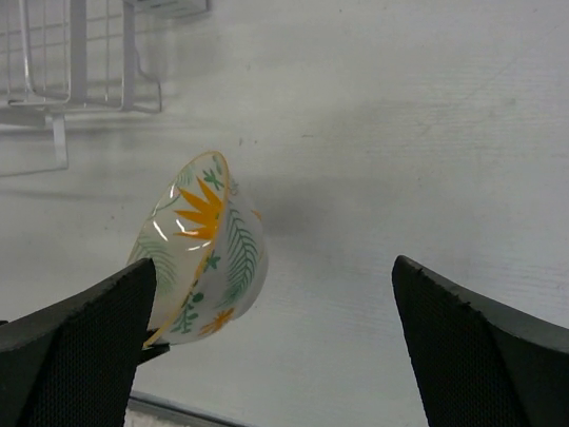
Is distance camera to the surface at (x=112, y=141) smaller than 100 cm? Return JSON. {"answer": true}
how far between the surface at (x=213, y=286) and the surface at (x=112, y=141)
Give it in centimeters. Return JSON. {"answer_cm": 30.2}
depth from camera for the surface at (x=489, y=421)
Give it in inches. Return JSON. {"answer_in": 3.3}
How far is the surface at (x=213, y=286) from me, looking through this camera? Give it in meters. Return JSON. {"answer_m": 0.183}
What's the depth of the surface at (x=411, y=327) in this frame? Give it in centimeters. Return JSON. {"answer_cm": 12.8}
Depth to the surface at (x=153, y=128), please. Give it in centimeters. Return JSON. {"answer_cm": 40.3}
